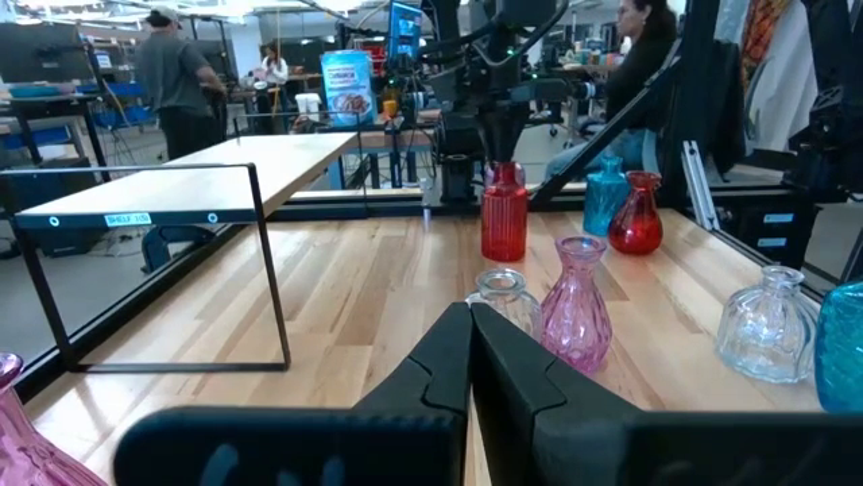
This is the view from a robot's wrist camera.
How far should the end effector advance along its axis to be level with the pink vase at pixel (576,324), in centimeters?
20.2 cm
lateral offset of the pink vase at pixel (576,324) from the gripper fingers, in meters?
right: 0.100 m
